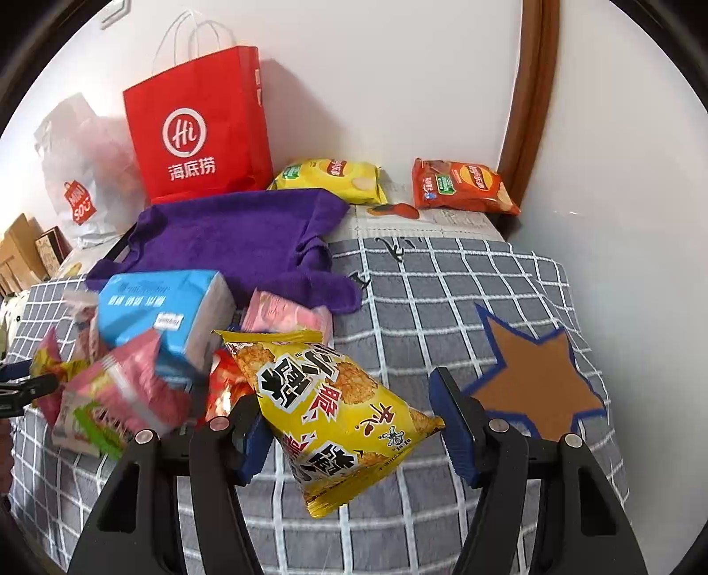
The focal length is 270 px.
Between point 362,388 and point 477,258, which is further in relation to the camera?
point 477,258

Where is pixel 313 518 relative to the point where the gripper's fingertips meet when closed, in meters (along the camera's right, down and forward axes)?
(-0.030, 0.101, 0.001)

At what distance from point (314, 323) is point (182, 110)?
1.233 feet

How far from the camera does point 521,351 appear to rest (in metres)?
0.227

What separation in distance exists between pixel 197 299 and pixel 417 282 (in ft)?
0.705

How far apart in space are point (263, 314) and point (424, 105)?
0.442 metres

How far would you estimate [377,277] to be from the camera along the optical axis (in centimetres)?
28.6

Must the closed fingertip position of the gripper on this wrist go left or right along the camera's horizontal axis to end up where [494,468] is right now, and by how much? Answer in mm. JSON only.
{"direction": "right", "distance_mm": 35}

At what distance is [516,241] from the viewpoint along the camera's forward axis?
50.2 cm

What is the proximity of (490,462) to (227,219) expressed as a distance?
430 millimetres

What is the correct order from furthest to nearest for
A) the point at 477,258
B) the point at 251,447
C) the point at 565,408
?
the point at 477,258 > the point at 565,408 > the point at 251,447

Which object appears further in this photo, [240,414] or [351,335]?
[351,335]

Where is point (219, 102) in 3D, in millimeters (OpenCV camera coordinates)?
(-194, -275, 267)

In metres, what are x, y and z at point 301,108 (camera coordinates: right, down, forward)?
(-0.101, -0.334, 0.380)

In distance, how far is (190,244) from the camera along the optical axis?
331 mm

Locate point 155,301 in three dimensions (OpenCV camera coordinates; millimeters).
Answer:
(-169, 1, 181)

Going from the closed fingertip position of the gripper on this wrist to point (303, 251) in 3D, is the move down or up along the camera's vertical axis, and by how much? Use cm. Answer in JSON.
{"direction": "up", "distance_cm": 8.5}

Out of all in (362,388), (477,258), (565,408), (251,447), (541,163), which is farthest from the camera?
(541,163)

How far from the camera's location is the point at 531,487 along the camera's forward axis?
137 mm

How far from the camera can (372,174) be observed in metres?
0.422

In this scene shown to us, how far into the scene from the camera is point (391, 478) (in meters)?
0.151

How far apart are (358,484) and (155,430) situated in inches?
5.95

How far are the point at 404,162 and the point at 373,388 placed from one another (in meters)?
0.485

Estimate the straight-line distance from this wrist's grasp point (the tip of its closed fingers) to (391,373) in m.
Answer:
0.089

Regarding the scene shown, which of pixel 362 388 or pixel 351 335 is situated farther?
pixel 351 335

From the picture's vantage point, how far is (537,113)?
32.7 centimetres

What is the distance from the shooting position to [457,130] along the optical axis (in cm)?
41.8
